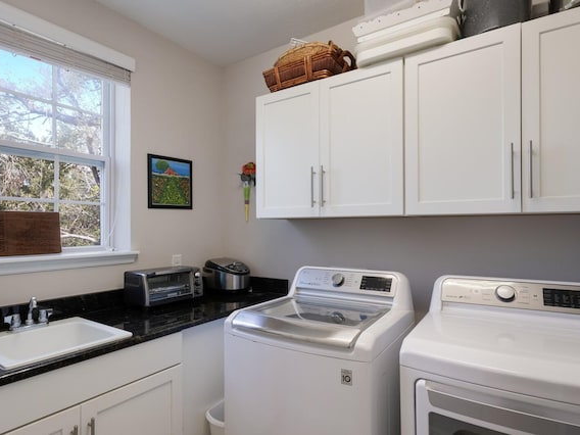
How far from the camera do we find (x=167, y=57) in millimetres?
2299

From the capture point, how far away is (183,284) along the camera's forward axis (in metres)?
2.06

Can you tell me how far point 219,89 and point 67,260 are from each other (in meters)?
1.67

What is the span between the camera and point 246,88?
8.50 ft

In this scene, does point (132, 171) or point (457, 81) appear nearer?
point (457, 81)

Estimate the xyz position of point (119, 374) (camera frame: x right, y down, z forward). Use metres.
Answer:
(-0.69, 0.64, 1.38)

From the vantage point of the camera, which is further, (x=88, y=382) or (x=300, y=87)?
(x=300, y=87)

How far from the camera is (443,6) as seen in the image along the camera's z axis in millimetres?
1419

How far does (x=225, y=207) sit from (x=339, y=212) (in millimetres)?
1241

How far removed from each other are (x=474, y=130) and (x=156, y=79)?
1.93 m

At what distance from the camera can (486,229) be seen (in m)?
1.66

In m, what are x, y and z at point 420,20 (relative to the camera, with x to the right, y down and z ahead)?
(0.57, -0.87, 1.47)

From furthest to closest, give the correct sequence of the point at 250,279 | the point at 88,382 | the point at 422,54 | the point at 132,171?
the point at 250,279 > the point at 132,171 > the point at 422,54 > the point at 88,382

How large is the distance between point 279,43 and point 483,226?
5.83ft

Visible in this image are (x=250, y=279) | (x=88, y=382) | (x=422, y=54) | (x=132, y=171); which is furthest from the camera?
(x=250, y=279)

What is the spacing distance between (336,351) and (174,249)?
1517 millimetres

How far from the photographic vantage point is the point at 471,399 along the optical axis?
3.24 ft

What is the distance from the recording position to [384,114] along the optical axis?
5.24 ft

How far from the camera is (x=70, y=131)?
1.96m

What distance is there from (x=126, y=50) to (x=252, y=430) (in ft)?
7.17

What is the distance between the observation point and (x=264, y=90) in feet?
8.17

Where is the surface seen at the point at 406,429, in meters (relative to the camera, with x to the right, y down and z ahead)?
(0.39, 0.70, 1.10)

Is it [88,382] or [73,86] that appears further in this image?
[73,86]
